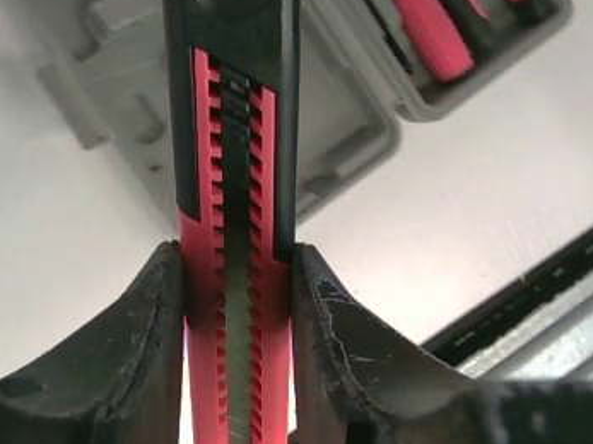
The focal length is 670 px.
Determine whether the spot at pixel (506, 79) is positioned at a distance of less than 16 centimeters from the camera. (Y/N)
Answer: N.
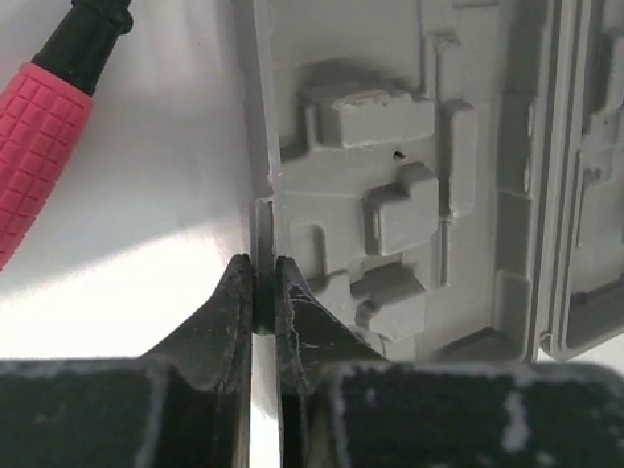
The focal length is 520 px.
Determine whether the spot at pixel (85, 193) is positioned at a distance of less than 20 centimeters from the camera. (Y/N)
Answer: Y.
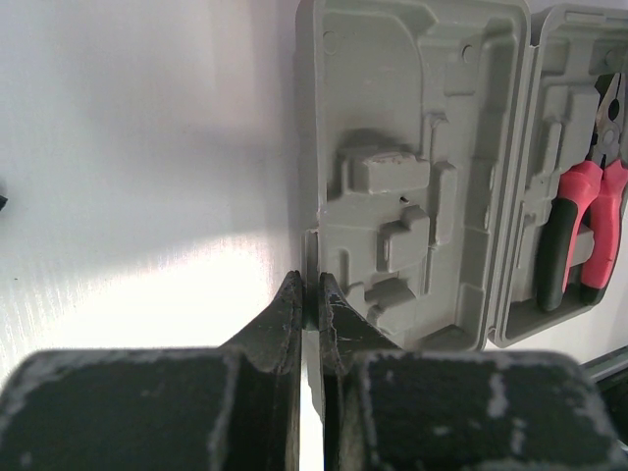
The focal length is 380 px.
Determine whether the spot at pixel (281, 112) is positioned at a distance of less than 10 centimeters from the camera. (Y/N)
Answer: N.
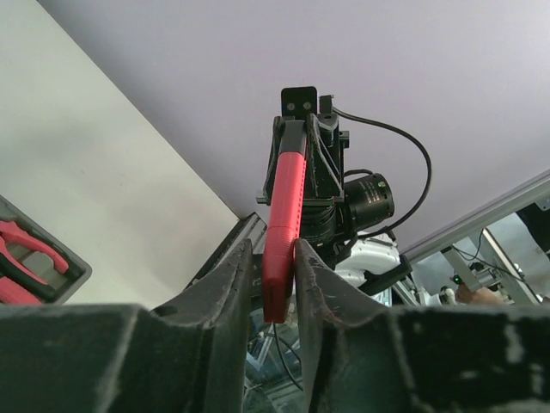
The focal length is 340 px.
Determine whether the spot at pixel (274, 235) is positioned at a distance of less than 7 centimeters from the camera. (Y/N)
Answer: N.
